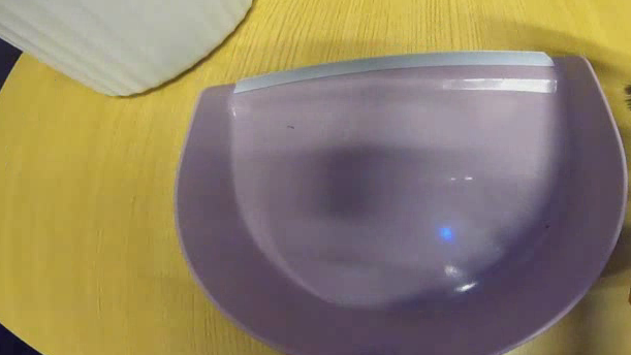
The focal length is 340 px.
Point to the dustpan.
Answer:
(401, 193)

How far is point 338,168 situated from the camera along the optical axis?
16.5cm

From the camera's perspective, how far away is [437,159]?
151 mm

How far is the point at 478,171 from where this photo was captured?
144 mm

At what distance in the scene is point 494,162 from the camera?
14.2 cm
